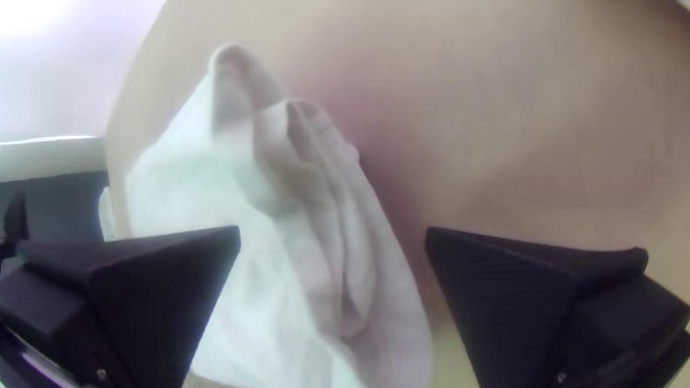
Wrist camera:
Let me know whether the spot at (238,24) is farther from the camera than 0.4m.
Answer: no
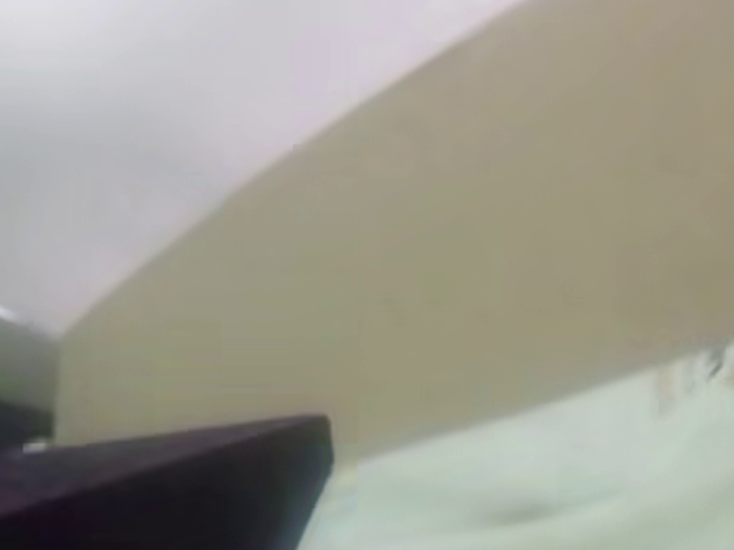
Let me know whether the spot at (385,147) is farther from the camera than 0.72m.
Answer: no
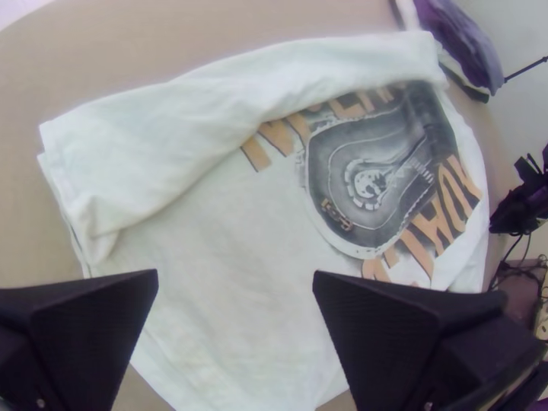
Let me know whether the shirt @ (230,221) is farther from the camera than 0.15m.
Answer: yes
